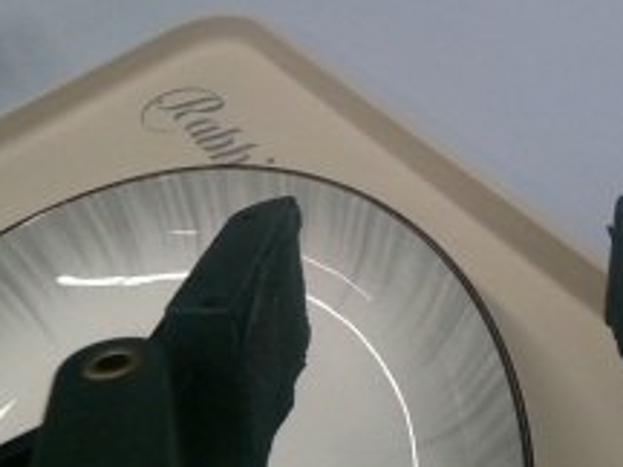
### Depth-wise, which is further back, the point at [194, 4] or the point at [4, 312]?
The point at [194, 4], I'd say.

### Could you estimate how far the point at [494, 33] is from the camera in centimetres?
26.0 centimeters.

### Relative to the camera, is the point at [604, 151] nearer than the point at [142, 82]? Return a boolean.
true

